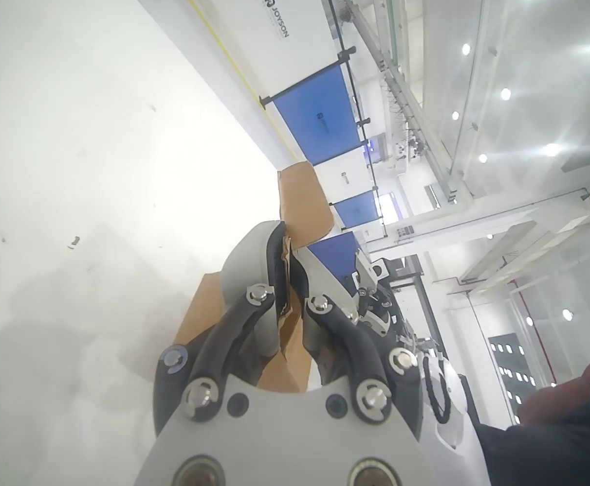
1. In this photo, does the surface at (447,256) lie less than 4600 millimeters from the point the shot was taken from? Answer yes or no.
No
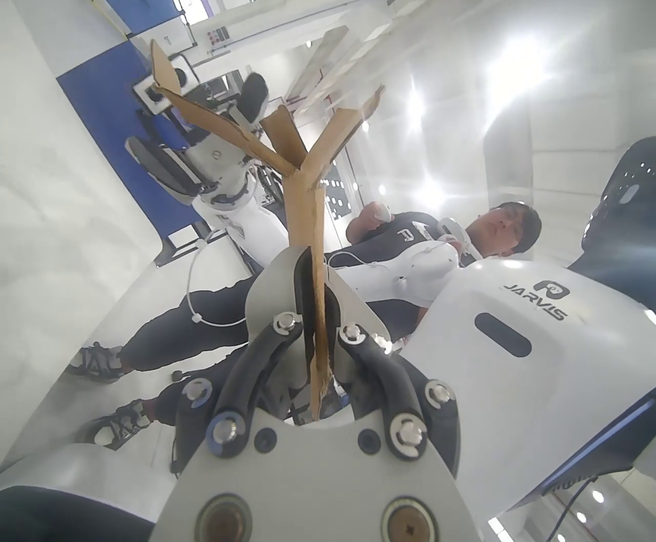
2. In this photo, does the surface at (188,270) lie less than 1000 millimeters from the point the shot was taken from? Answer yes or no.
No
